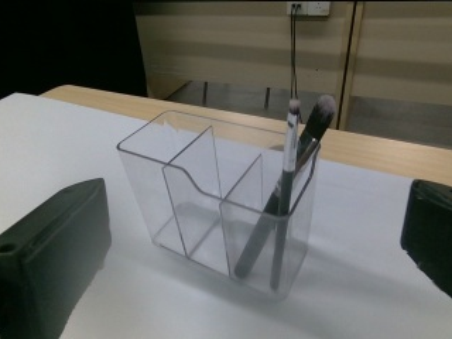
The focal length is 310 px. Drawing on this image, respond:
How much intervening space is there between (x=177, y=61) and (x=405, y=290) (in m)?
1.629

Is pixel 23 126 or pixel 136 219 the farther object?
pixel 23 126

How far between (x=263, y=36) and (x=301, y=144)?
4.335ft

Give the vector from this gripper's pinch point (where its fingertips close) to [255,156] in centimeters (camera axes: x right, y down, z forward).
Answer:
(1.3, -1.6, 11.8)

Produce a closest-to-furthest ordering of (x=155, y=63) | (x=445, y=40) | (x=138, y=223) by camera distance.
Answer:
1. (x=138, y=223)
2. (x=445, y=40)
3. (x=155, y=63)

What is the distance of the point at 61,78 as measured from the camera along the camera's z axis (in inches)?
44.29

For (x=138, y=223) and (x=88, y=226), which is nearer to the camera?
(x=88, y=226)

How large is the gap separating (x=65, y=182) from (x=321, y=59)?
1.247 metres

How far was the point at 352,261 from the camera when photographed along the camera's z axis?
9.39 inches

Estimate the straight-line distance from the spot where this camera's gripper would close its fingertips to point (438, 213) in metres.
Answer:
0.057

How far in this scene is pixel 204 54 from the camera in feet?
5.096

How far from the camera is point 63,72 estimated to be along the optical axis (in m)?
1.126

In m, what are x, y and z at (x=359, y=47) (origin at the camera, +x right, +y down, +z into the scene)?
(0.545, -0.499, 1.244)

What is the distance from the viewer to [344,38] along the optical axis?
1.245 metres

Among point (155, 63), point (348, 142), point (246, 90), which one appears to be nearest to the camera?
point (348, 142)

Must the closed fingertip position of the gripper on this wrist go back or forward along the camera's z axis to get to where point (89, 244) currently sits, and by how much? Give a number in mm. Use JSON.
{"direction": "back", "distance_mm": 36}

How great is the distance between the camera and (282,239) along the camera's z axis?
7.03 inches

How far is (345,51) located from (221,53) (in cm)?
57.9

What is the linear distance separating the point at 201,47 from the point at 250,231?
4.933 ft

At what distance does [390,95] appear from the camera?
130.5 cm

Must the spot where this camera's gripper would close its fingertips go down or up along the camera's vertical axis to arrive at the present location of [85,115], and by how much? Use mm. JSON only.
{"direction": "up", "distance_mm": 93}

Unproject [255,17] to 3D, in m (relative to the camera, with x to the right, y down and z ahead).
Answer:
(0.127, -0.666, 1.338)

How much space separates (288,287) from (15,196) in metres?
0.311

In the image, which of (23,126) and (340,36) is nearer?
(23,126)

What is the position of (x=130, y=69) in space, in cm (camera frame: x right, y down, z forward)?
(-41.6, -43.5, 133.6)

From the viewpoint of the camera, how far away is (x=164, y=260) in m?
0.257

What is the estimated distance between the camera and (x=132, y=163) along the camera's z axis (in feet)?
0.694
